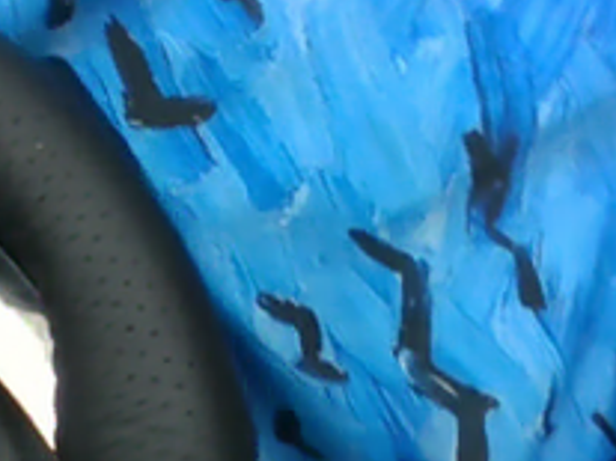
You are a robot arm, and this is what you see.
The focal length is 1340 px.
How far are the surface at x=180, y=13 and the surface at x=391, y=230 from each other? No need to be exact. About 11 cm, straight-line.
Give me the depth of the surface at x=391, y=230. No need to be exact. Estimated at 46 cm.
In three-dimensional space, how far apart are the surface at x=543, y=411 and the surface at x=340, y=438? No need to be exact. The distance is about 8 cm.
